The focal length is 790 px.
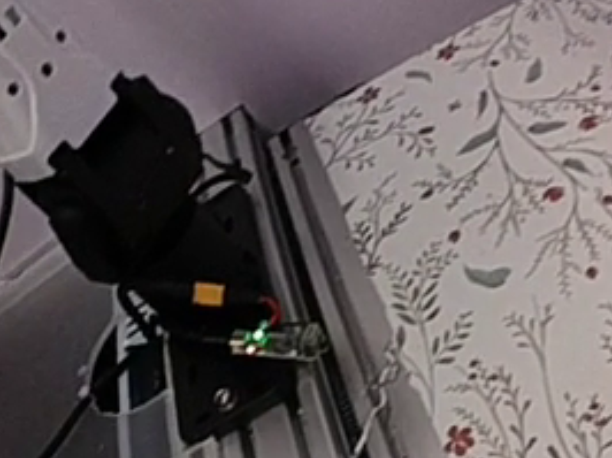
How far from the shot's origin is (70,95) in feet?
1.155

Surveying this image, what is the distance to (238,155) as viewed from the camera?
0.597 meters

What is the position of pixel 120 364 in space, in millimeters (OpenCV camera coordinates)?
(-119, 83, 487)

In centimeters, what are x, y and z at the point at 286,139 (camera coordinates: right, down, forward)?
(-1.5, -6.6, 57.6)

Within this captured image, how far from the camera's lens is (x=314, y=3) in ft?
2.016

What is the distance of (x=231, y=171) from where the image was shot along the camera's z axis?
56.4cm

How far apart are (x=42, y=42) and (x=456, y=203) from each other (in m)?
0.233

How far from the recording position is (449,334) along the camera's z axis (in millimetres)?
365

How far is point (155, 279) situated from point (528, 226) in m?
0.194

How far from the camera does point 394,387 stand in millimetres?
362

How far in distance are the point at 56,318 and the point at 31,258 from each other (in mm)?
113

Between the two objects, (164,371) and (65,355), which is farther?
(65,355)

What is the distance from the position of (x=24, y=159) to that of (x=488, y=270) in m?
0.230

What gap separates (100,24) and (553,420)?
1.509 feet

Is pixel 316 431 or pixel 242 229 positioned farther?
pixel 242 229

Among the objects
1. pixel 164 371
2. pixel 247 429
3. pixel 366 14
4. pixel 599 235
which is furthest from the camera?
pixel 366 14

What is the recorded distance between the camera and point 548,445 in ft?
0.974

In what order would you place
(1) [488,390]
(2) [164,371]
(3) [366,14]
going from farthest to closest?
(3) [366,14] → (2) [164,371] → (1) [488,390]

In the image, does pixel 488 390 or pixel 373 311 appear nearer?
pixel 488 390

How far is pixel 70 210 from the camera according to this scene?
0.368 metres

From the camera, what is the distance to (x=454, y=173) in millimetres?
447

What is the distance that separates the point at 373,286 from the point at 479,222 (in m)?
0.066

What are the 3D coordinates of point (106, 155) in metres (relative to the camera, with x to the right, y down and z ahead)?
(-0.094, -0.036, 0.365)
